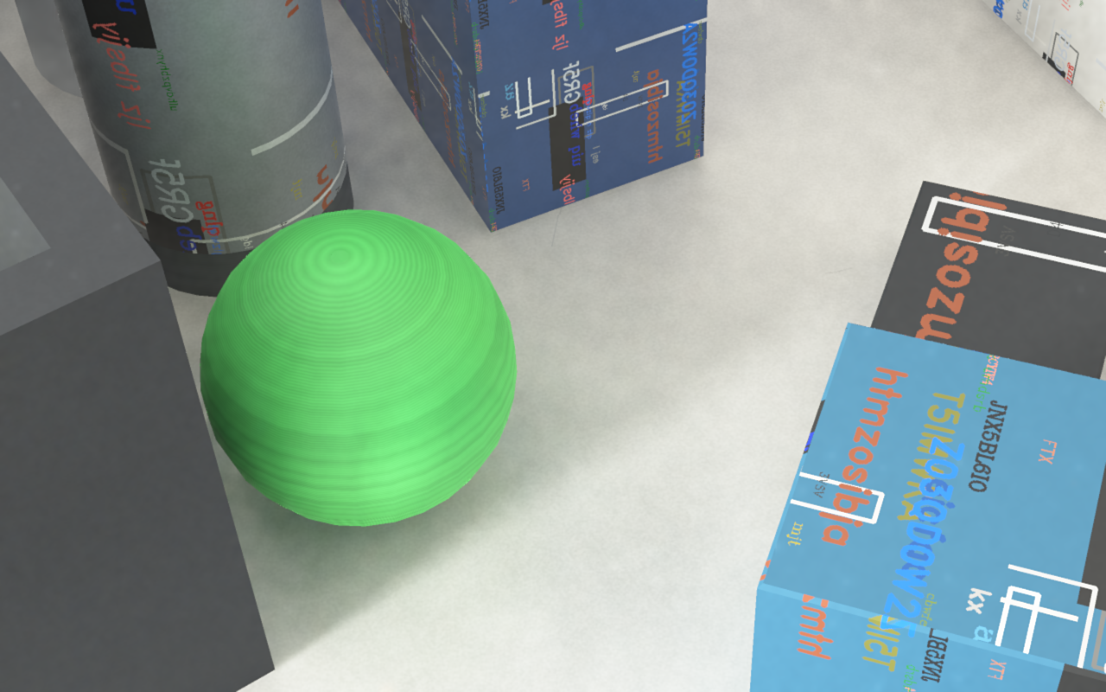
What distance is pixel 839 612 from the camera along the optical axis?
0.994 feet

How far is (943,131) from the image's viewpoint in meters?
0.487

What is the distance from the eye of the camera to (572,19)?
43.1 cm

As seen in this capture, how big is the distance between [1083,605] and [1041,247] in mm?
144

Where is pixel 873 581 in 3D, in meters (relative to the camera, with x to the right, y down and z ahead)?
(0.053, 0.039, 0.305)

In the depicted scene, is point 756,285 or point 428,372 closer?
point 428,372

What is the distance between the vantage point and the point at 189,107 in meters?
0.412

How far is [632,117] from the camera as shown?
1.514ft

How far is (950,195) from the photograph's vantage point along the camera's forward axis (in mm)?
439

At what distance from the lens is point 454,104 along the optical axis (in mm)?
456

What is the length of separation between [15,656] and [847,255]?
223 mm

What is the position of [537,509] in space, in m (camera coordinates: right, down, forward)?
(-0.003, 0.036, 0.409)

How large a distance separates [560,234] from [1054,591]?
7.67 inches

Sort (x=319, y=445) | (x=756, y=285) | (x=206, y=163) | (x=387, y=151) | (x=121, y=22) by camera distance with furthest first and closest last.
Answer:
(x=387, y=151) → (x=756, y=285) → (x=206, y=163) → (x=121, y=22) → (x=319, y=445)

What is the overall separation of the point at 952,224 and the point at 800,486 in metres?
0.135

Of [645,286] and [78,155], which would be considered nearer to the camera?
[78,155]

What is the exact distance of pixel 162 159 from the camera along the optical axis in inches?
16.70
